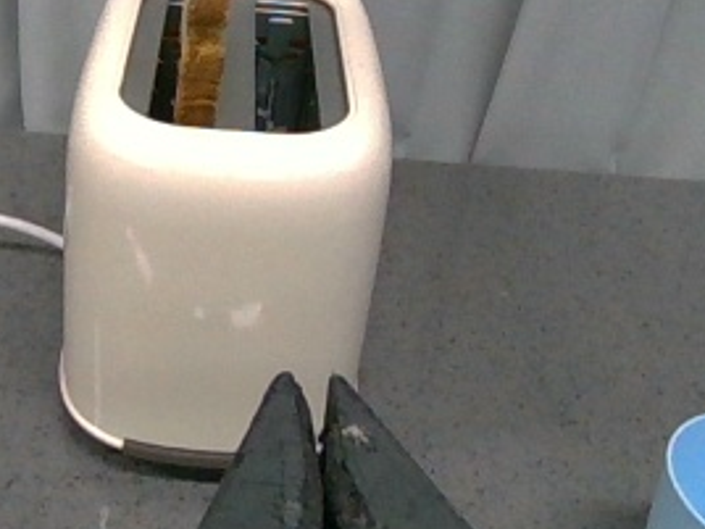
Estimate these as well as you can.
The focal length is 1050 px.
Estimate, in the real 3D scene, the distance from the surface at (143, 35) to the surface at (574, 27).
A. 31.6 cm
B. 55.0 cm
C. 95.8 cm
A

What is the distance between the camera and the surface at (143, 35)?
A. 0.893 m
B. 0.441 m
B

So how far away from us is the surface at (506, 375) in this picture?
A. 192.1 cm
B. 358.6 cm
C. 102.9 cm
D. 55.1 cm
D

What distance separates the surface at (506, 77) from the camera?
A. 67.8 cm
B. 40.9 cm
A

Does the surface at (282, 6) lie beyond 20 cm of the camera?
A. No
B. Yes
B

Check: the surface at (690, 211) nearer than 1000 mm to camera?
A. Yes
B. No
A

